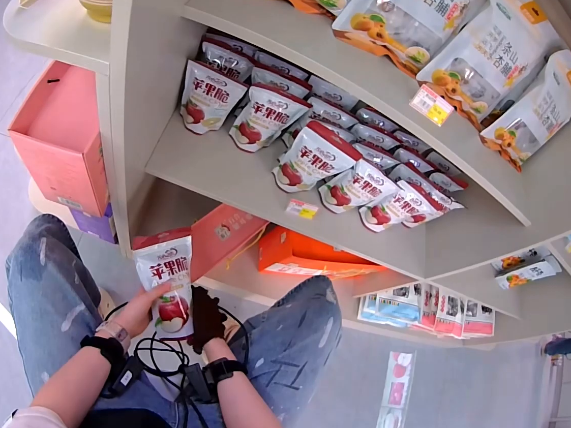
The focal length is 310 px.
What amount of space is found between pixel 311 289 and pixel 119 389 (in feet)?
1.355

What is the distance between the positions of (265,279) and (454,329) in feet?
2.901

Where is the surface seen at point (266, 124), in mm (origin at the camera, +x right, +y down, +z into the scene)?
(-37, -181, 613)

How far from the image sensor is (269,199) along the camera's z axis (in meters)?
0.675

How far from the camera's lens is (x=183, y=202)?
847mm

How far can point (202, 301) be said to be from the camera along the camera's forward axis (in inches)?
21.99

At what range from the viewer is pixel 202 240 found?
721 mm

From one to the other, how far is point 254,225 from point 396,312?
62.3cm

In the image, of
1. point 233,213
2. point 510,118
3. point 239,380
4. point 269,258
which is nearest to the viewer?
point 239,380

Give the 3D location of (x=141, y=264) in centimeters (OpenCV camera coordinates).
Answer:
(-23.3, 8.2, 46.8)

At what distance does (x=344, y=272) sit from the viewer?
3.208 ft

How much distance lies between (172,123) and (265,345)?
49.3 centimetres

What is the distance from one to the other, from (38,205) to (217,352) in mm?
698

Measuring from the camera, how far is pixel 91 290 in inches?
19.88

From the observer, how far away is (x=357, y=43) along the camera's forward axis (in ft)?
1.423

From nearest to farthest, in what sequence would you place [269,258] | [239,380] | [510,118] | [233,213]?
[239,380]
[510,118]
[233,213]
[269,258]

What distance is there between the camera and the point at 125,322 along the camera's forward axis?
0.417 metres

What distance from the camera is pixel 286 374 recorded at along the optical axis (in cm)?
48.0

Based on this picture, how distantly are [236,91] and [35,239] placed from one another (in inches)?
17.34

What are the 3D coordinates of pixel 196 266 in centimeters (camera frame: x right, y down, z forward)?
(-20.1, 11.9, 68.4)

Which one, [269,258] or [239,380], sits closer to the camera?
[239,380]

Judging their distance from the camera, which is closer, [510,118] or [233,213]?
[510,118]

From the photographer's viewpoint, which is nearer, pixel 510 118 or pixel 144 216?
pixel 510 118
